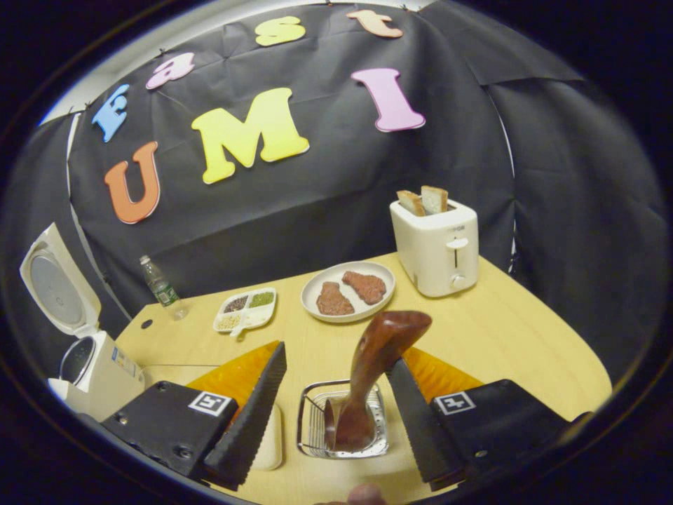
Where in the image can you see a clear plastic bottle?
(160, 286)

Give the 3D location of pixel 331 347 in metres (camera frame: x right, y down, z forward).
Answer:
(-0.007, 0.177, 0.338)

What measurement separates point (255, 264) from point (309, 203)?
0.912 ft

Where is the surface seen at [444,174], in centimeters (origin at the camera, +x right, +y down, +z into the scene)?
(35.6, -29.5, 64.0)

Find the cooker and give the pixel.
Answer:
(92, 357)

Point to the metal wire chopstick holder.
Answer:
(314, 432)

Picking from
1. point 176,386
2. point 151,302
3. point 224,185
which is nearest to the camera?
point 176,386

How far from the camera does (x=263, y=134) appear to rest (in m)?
0.573

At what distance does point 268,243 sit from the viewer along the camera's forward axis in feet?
2.202

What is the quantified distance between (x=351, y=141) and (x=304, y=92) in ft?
0.852

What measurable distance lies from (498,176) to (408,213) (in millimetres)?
596

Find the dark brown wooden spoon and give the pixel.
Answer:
[369,371]

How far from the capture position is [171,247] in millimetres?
636

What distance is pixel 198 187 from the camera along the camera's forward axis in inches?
23.48

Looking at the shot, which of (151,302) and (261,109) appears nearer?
(261,109)

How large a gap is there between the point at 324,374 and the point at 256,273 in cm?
50.0

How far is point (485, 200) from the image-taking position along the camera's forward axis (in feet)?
2.213

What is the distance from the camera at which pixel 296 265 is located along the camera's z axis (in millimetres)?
706

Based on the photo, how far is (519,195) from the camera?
0.627 metres

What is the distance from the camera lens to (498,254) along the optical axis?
75.7 centimetres

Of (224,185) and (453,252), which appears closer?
(453,252)
